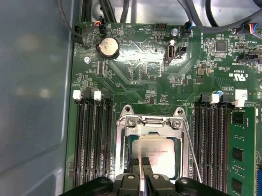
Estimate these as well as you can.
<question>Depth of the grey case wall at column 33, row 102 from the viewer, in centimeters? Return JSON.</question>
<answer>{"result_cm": 11.5}</answer>
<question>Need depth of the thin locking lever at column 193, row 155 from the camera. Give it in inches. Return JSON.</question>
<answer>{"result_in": 6.6}</answer>
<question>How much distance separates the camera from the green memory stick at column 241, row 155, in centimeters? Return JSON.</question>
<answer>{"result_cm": 14.8}</answer>
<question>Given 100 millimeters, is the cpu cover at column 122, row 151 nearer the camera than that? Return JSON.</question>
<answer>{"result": false}</answer>
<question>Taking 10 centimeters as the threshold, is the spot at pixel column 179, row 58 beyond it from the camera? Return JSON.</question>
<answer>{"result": true}</answer>
